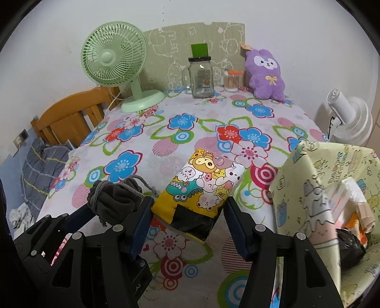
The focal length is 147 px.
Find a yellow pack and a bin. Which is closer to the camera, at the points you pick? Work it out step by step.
Yellow pack: at (202, 187), depth ≈ 11.1 cm
Bin: at (308, 189), depth ≈ 8.6 cm
Depths: 8.6 < 11.1
Closer to the camera: bin
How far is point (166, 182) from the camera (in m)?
0.224
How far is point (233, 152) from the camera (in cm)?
25.1
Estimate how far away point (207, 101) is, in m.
0.421
